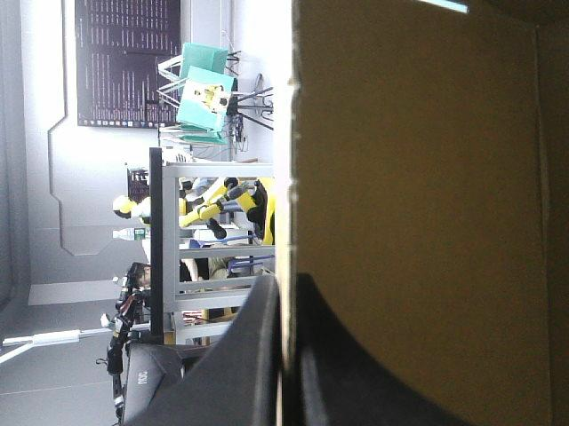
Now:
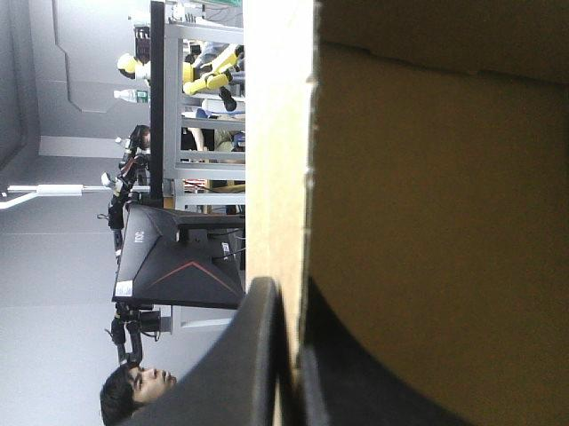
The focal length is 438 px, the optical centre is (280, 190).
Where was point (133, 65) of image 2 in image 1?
[129, 205]
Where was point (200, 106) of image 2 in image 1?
[192, 237]
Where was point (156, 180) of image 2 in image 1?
[157, 315]
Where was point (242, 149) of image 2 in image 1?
[235, 275]
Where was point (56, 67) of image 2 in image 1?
[50, 215]
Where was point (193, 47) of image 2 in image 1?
[184, 183]
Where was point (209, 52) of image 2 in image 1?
[202, 185]
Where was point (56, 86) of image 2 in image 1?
[49, 234]
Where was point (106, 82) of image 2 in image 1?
[99, 225]
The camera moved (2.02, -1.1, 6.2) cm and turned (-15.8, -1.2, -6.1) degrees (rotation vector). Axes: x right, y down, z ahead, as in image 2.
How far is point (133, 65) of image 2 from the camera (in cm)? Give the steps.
Same point in image 1: (129, 205)
Lens distortion: small
Without the rotation = (129, 205) rotated by (15.8, 1.2, 6.1) degrees = (140, 66)
Disparity in x = 140 - 133 = 7 px, too small to triangulate
Estimated depth ~ 295.8 cm
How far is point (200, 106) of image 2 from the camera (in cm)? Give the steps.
Same point in image 1: (192, 237)
Lens distortion: small
Without the rotation = (192, 237) rotated by (15.8, 1.2, 6.1) degrees = (203, 106)
Disparity in x = 203 - 200 = 3 px, too small to triangulate
Estimated depth ~ 354.4 cm
